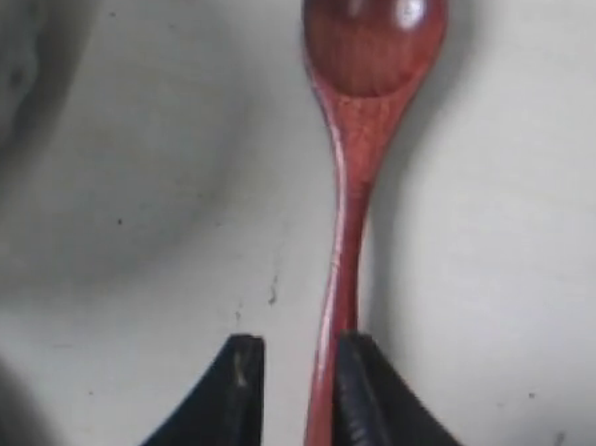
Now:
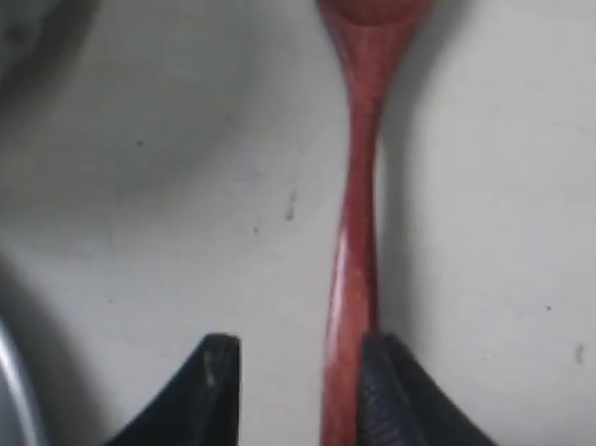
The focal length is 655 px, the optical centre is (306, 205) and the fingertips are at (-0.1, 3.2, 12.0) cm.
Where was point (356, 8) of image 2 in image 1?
[349, 77]
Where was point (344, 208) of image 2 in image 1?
[329, 291]
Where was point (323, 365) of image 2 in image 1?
out of view
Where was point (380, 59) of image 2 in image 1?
[373, 135]
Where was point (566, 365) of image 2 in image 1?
out of view
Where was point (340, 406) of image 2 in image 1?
out of view
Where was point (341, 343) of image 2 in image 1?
[319, 443]
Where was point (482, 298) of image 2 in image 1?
[466, 386]
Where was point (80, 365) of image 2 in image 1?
out of view
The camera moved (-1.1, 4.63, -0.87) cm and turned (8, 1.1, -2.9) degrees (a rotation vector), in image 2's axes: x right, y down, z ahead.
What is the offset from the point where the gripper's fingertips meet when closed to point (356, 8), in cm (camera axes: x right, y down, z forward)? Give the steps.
Same point in image 1: (349, 77)
Lens distortion: small
Without the rotation = (349, 77) rotated by (-8, -1.1, 2.9) degrees = (340, 172)
Parallax in y = 172 - 8 = 164 px
Pixels from centre = 172 - 205 = -33 px
Depth = (focal length * move down - pixels from centre * move ahead) / parallax = (655 * 4.63 - (-33) * (-0.87)) / 164 = (3032.65 - 28.71) / 164 = 3003.94 / 164 = 18.3 cm
Right of the camera = (x - centre x) * depth / focal length = (356 - 306) * 18.3 / 655 = 1.4 cm
Down from the camera = (y - centre y) * depth / focal length = (8 - 205) * 18.3 / 655 = -5.5 cm
From the fingertips = (right, down, depth) - fingertips = (1.4, -5.5, 18.3) - (-0.1, 3.2, 12.0) = (1.5, -8.7, 6.3) cm
If I closed now, would that point be between the fingertips? no
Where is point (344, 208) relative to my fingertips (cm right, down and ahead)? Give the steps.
Same point in image 1: (329, 291)
Lens distortion: small
Without the rotation = (329, 291) rotated by (-8, -1.1, 2.9) degrees = (310, 387)
Parallax in y = 387 - 208 = 179 px
Pixels from centre = 387 - 205 = 182 px
Depth = (focal length * move down - pixels from centre * move ahead) / parallax = (655 * 4.63 - 182 * (-0.87)) / 179 = (3032.65 - (-158.34)) / 179 = 3190.99 / 179 = 17.8 cm
Right of the camera = (x - centre x) * depth / focal length = (344 - 306) * 17.8 / 655 = 1.0 cm
Down from the camera = (y - centre y) * depth / focal length = (208 - 205) * 17.8 / 655 = 0.1 cm
From the fingertips = (right, down, depth) - fingertips = (1.0, 0.1, 17.8) - (-0.1, 3.2, 12.0) = (1.1, -3.1, 5.8) cm
If I closed now, would that point be between the fingertips? no
